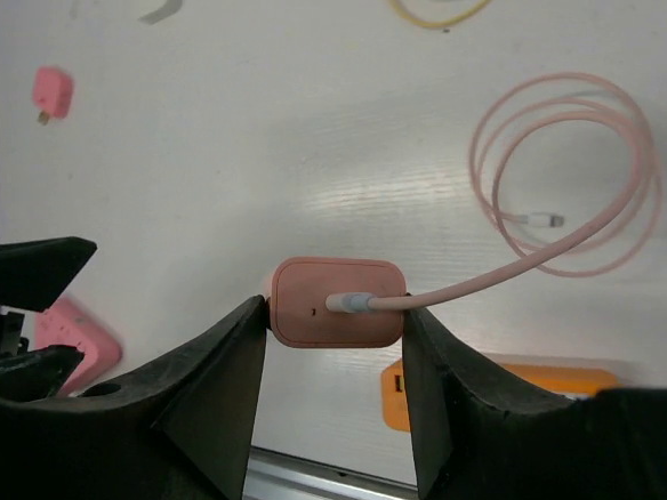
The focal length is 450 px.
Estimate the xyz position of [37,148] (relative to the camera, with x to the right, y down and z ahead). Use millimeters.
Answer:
(-428, -146, 659)

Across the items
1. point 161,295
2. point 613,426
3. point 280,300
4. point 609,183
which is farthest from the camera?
point 161,295

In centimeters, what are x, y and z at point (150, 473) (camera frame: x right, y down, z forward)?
(-2.6, 3.2, 6.4)

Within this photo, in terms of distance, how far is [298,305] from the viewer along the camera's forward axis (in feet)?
0.45

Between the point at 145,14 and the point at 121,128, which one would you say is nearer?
the point at 145,14

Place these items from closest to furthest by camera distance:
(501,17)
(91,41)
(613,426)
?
1. (613,426)
2. (501,17)
3. (91,41)

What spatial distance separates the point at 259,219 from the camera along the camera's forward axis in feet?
1.45

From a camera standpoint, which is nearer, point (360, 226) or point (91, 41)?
point (360, 226)

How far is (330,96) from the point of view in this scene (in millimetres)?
396

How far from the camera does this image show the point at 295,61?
0.42 m

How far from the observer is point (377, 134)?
37.4cm

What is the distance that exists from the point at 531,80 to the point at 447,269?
148 millimetres

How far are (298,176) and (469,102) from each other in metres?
0.16

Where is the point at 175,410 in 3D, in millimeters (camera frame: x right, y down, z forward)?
(-25, 26, 72)

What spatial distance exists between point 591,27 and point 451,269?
0.19 m

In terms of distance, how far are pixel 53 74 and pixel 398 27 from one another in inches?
19.25

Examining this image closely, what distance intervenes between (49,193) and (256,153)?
15.15 inches

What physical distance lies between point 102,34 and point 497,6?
48.6 centimetres

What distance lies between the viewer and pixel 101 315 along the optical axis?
0.59 meters

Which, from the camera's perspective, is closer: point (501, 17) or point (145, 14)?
point (501, 17)

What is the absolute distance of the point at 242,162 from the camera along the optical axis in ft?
1.49

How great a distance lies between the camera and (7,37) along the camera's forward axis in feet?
2.27

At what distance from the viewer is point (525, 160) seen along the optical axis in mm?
313
